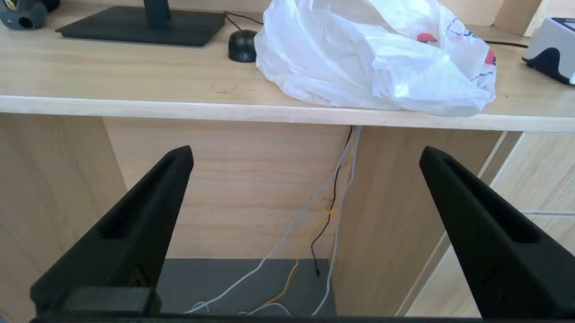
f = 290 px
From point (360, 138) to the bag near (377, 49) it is 624 mm.
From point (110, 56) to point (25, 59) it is 98 mm.
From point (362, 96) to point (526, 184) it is 321 mm.
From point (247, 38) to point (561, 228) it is 614 mm.
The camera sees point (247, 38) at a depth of 416 mm.
